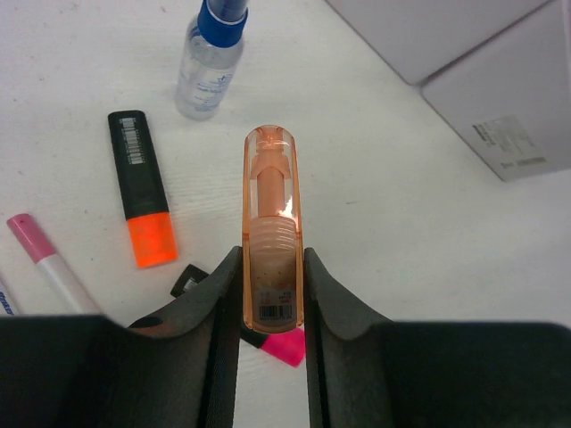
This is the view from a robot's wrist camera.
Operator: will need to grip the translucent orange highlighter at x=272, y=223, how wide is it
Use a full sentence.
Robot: The translucent orange highlighter at x=272, y=223 is approximately 0.9 inches in width.
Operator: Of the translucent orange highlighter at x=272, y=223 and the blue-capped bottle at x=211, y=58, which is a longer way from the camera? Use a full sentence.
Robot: From the camera's viewpoint, the farther of the translucent orange highlighter at x=272, y=223 and the blue-capped bottle at x=211, y=58 is the blue-capped bottle.
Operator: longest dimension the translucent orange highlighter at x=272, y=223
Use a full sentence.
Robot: The actual length of the translucent orange highlighter at x=272, y=223 is close to 3.2 inches.
